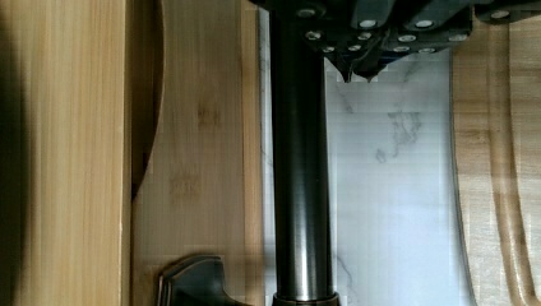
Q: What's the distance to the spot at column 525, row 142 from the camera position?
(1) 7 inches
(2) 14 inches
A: 1
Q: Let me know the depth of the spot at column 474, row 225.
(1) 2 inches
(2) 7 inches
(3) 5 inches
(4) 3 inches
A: 2
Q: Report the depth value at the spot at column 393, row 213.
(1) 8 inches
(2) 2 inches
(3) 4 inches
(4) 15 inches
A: 1
